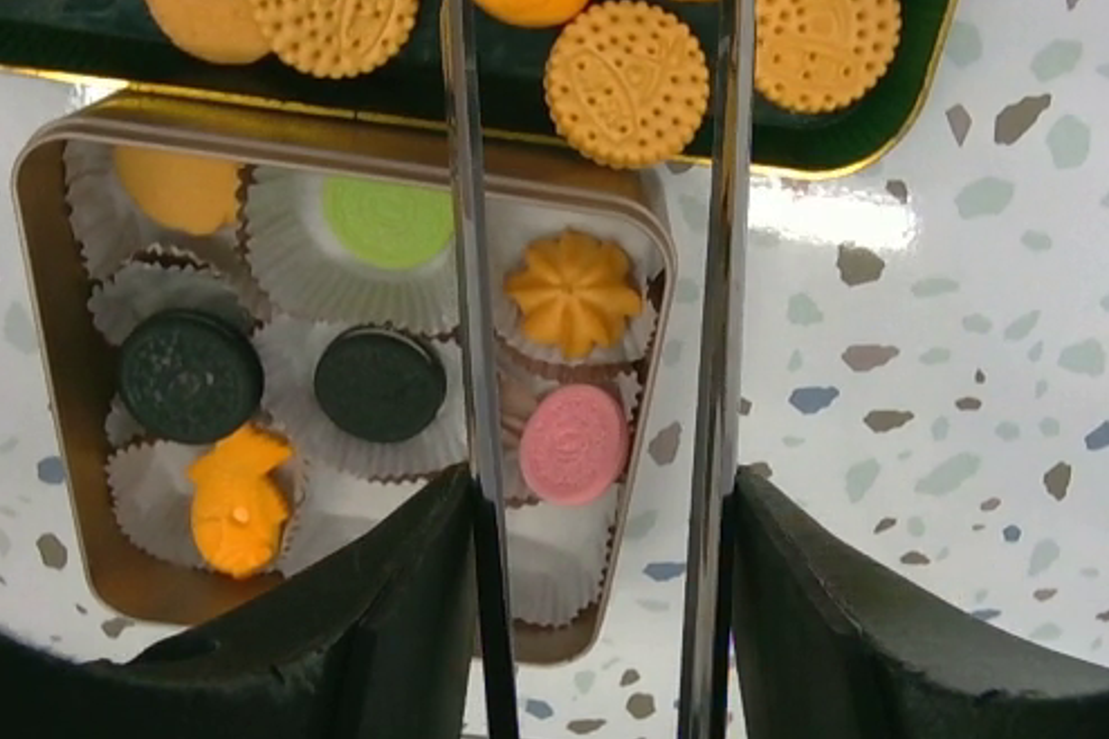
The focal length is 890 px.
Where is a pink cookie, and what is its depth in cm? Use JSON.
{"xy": [575, 434], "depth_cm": 31.2}
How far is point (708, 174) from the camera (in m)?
0.300
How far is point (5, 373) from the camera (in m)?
0.331
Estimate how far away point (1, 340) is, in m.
0.324
